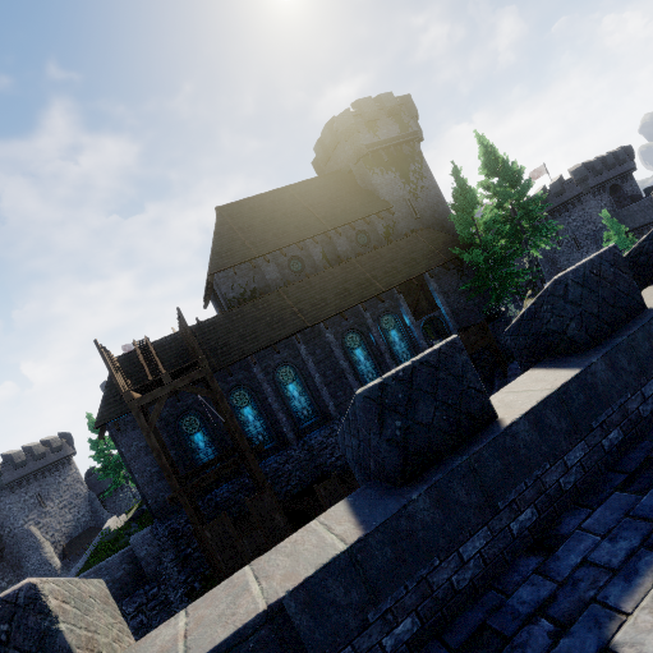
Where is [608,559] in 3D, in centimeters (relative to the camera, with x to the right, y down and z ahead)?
(226, 186, 310)

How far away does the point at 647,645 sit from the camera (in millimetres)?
2367

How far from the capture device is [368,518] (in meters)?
3.47

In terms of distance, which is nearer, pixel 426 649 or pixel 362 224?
pixel 426 649

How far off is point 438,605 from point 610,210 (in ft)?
189

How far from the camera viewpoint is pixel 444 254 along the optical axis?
99.5 feet

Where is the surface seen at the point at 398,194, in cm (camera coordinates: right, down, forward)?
(598, -1089, 3391)

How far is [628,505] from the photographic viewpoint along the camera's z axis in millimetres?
3552

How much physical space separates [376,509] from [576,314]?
134 inches

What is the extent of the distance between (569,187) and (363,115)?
29802mm

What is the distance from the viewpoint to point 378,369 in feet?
88.5

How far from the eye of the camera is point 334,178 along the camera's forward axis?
35254 mm

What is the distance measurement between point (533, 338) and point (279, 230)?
1050 inches

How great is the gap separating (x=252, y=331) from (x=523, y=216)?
21.3m

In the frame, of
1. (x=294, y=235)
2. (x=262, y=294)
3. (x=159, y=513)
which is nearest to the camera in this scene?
(x=159, y=513)

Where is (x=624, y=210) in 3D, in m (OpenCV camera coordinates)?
(34.18, -13.36, 45.57)

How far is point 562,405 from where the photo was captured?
4.15 m

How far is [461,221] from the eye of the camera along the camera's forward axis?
27419mm

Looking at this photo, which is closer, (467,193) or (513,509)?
(513,509)

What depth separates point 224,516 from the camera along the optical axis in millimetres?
15852

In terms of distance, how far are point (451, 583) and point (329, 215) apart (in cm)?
3040

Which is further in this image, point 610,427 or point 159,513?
point 159,513

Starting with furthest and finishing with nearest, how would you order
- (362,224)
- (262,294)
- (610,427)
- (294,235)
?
(362,224) > (294,235) > (262,294) > (610,427)
